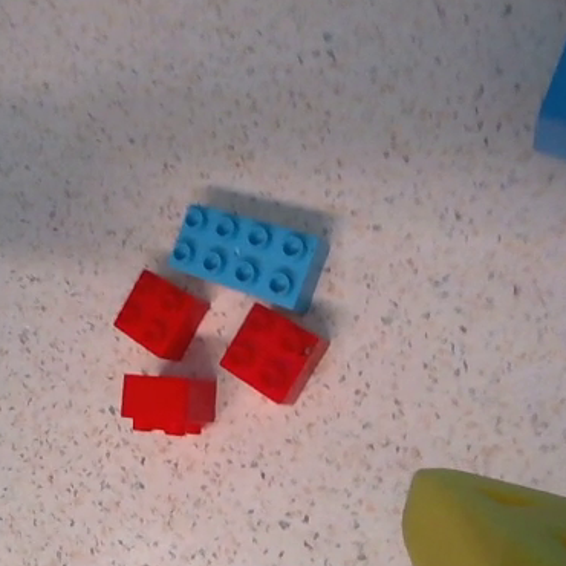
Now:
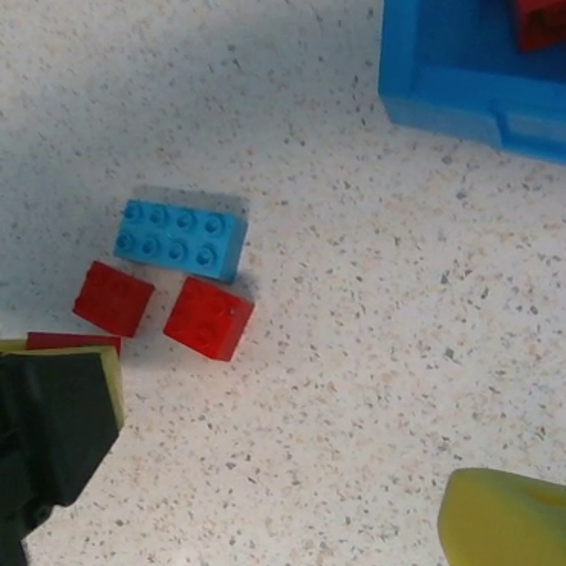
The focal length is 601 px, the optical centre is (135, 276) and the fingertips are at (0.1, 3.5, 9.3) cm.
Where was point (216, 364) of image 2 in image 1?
[278, 407]
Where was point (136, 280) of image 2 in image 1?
[189, 295]
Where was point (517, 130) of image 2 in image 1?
out of view
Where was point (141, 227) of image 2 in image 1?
[204, 238]
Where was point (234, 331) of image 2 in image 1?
[305, 372]
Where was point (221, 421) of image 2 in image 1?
[276, 472]
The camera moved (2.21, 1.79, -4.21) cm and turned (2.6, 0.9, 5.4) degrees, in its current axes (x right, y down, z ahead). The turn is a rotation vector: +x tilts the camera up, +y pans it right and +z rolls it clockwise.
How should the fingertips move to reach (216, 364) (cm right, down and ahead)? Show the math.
Same point in image 1: (278, 407)
Lens distortion: small
Without the rotation = (278, 407) rotated by (-2.6, -0.9, -5.4) degrees = (283, 422)
Shift in x = 283 - 216 = 67 px
Pixels from centre = 283 - 135 = 148 px
Depth = (focal length * move right - pixels from centre * move ahead) / shift = (601 * 2.21 - 148 * (-4.21)) / 67 = (1328.21 - (-623.08)) / 67 = 1951.29 / 67 = 29.1 cm
Right of the camera = (x - centre x) * depth / focal length = (216 - 135) * 29.1 / 601 = 3.9 cm
Down from the camera = (y - centre y) * depth / focal length = (364 - 276) * 29.1 / 601 = 4.3 cm
From the fingertips = (right, down, depth) - fingertips = (3.9, 4.3, 29.1) - (0.1, 3.5, 9.3) = (3.8, 0.8, 19.8) cm
Between the fingers? no
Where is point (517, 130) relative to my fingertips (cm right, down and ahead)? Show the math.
Same point in image 1: out of view, so can't triangulate
Estimated depth: about 21.4 cm
Right of the camera: about 13.8 cm
Down from the camera: about -5.3 cm
From the fingertips = (right, down, depth) - fingertips = (13.8, -5.3, 21.4) - (0.1, 3.5, 9.3) = (13.7, -8.8, 12.1) cm
Between the fingers? no
